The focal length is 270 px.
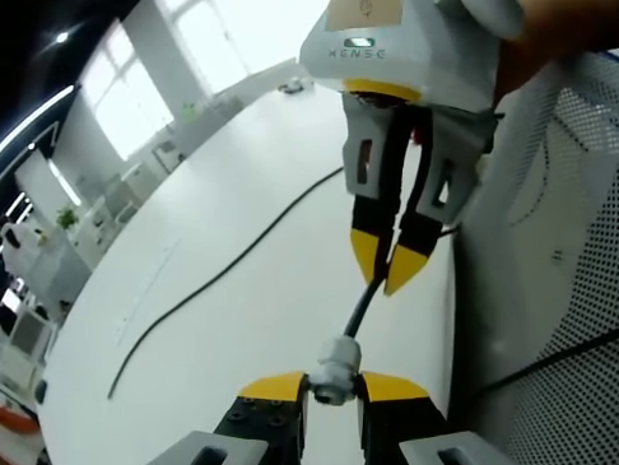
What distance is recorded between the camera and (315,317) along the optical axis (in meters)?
0.285

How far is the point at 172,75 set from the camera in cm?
222.9

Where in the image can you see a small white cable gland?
[335,370]

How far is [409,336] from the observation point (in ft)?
0.734

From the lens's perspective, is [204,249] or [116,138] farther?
[116,138]

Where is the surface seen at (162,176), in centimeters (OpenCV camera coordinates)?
(-180.2, -70.6, 290.6)

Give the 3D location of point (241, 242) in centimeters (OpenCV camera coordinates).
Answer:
(-11.8, 1.6, 45.5)

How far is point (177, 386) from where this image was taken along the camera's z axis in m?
0.284

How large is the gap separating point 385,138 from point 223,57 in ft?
9.070

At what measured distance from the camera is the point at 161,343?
0.358 meters

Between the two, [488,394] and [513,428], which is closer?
[513,428]

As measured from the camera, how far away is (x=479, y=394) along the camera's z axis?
0.515 ft

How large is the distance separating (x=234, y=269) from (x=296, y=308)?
0.487ft

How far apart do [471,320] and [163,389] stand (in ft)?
1.286

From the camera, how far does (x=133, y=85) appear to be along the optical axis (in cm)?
243.3

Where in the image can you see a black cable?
(361, 310)

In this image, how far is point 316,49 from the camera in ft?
0.227

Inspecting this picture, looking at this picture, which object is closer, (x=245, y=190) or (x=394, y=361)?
(x=394, y=361)

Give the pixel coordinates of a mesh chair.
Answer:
[609,264]

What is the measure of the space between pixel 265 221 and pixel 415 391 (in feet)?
1.361
